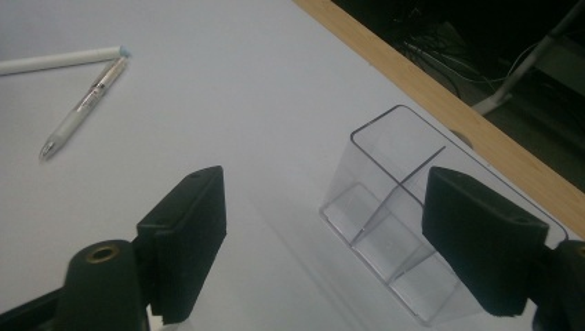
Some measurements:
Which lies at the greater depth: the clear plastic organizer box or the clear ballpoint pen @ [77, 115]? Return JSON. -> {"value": "clear ballpoint pen"}
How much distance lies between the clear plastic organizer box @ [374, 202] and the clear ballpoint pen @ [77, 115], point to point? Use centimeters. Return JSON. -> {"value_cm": 28.8}
